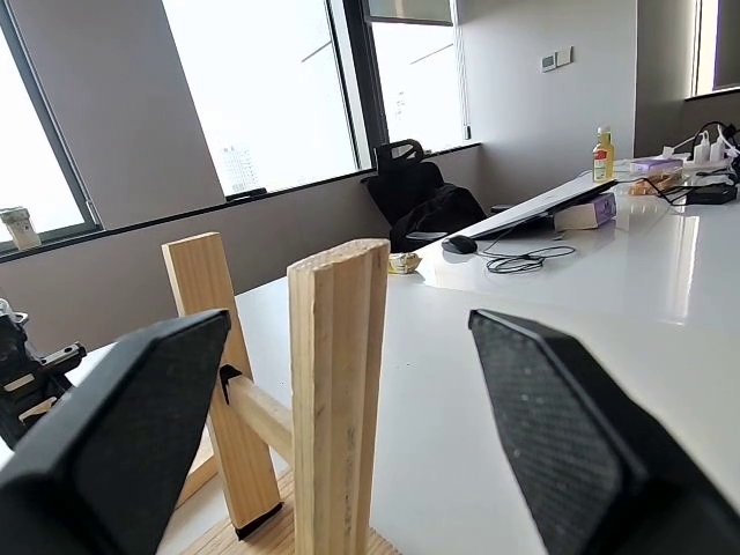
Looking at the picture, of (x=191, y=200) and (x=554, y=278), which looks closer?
(x=554, y=278)

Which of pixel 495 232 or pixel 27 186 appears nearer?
pixel 495 232

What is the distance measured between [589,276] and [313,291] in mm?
631

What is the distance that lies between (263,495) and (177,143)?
142.5 cm

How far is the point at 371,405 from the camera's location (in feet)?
0.493

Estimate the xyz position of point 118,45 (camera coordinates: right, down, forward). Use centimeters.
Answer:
(-81.3, -86.2, 118.1)

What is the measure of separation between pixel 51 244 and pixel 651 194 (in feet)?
6.068

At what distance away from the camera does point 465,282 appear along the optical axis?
68.4 cm

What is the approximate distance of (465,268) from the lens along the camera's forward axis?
75.4 cm

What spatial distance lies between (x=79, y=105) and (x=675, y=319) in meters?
1.639

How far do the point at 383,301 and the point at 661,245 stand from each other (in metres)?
0.769

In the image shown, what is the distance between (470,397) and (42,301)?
1.385m

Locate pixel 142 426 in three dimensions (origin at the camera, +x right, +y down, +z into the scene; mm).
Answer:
(-40, 24, 65)

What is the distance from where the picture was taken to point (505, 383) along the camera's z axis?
0.272 feet

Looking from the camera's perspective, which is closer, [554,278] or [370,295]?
[370,295]

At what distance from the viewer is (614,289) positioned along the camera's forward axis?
1.748 ft

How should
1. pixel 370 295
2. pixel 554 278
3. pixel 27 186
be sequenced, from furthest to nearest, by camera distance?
pixel 27 186
pixel 554 278
pixel 370 295

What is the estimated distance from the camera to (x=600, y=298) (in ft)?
1.688

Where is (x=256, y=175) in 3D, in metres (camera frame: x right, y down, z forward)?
(-0.483, -0.586, 1.665)

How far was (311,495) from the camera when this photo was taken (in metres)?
0.149

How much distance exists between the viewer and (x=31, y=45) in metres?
1.056

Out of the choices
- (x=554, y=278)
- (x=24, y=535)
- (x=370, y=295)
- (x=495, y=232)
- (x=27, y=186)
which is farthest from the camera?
(x=27, y=186)

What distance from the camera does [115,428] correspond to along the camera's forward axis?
5.9 cm
